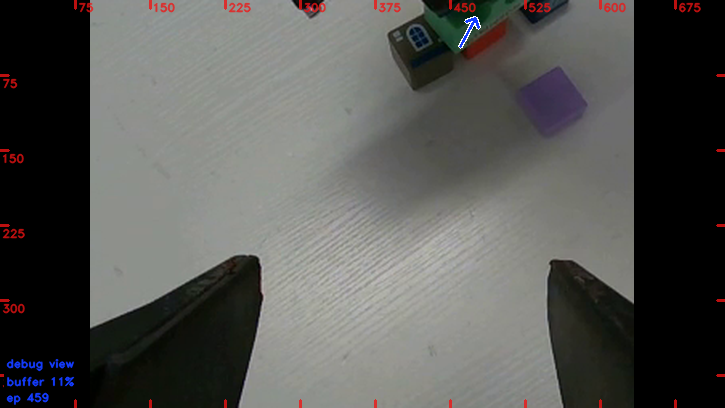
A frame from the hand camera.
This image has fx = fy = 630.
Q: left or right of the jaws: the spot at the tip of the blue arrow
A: Right
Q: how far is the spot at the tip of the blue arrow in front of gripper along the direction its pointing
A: About 0.214 m
